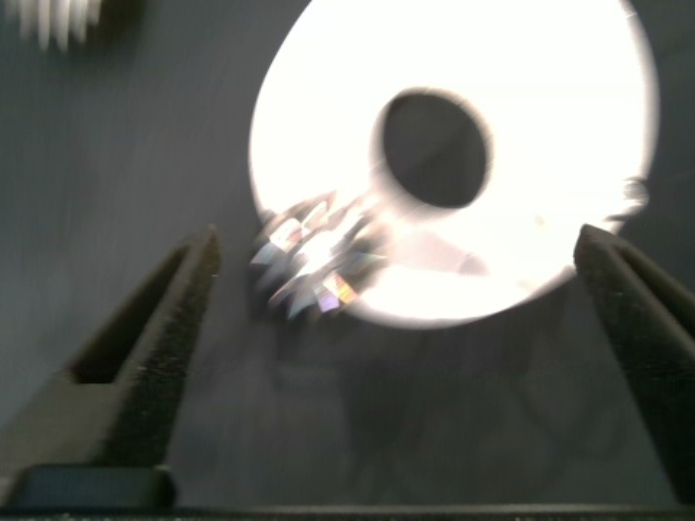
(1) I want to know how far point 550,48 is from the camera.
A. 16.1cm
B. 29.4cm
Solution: A
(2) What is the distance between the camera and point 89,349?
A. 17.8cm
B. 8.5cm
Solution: B
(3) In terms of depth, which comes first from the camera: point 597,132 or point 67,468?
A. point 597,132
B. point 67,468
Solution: B
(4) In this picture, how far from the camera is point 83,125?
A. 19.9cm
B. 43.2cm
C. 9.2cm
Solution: A
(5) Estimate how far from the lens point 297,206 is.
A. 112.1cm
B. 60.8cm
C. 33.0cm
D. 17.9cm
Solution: D
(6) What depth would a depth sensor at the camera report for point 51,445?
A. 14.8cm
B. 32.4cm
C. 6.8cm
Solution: C
